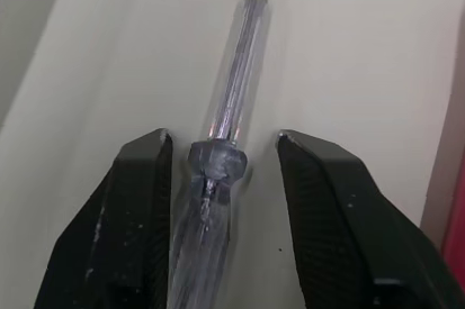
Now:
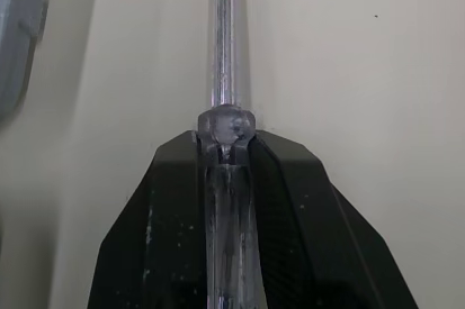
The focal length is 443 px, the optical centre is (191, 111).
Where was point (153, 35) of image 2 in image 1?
[38, 221]
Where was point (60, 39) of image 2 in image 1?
out of view
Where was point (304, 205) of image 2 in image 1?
on the gripper
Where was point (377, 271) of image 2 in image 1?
on the gripper
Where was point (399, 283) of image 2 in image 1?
on the gripper
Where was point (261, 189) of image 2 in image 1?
on the gripper
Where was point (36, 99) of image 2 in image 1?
out of view
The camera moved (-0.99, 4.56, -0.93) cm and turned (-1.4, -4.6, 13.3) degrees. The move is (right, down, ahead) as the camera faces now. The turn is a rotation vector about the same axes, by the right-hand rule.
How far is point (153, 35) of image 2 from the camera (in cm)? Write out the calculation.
Match in image 1: (38, 221)
Lens distortion: small
Corrected for the turn = (38, 221) rotated by (1.4, 4.6, -13.3) degrees = (104, 235)
Disparity in y = 235 − 35 = 200 px
Pixels from centre = 235 − 111 = 124 px
Depth = (focal length × move down − pixels from centre × move ahead) ÷ disparity = (443 × 4.56 − 124 × (-0.93)) ÷ 200 = (2020.08 − (-115.32)) ÷ 200 = 2135.4 ÷ 200 = 10.7 cm
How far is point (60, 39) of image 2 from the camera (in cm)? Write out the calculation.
Match in image 1: out of view, so can't triangulate
Depth by eye ≈ 10.8 cm
